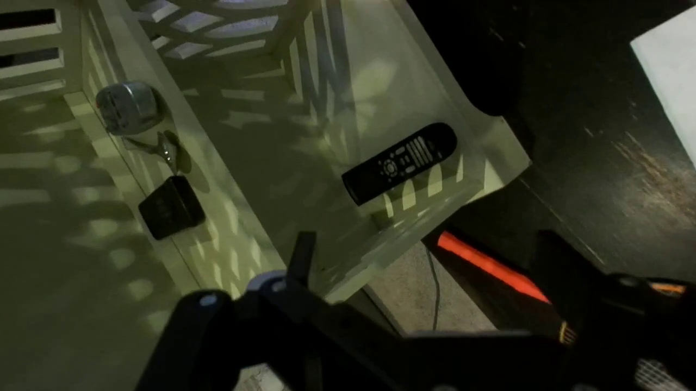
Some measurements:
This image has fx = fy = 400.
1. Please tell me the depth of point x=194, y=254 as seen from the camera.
47.1 centimetres or so.
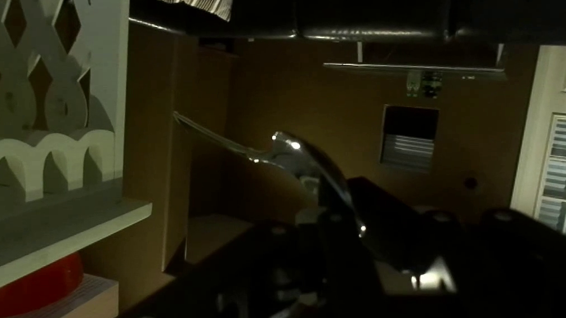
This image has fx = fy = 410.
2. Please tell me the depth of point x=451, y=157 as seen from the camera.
307.5 centimetres or so.
